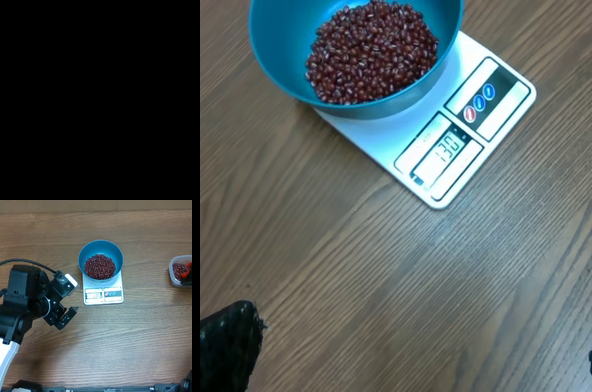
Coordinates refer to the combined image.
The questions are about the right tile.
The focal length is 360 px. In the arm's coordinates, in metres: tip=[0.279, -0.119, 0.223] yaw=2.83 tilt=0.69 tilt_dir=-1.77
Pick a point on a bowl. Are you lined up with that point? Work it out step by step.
Bowl: pixel (274, 45)
Where the gripper would land, going straight down: (454, 292)
Gap right in the picture ≈ -0.145 m
Gap up in the picture ≈ 0.196 m
Picture right, in the arm's axes = (cos(yaw), sin(yaw)) = (cos(2.83), sin(2.83)) = (-0.952, 0.307)
Picture up, in the arm's axes = (-sin(yaw), cos(yaw)) = (-0.307, -0.952)
Move = gap right × picture right + gap up × picture up = -0.145 × (-0.952, 0.307) + 0.196 × (-0.307, -0.952) = (0.078, -0.231) m
Goal = tip + move = (0.279, -0.119) + (0.078, -0.231) = (0.357, -0.350) m
Length of the move = √(0.078² + (-0.231)²) = 0.244 m
Lined up (within 0.02 m)? 0.244 ≥ 0.02, so no
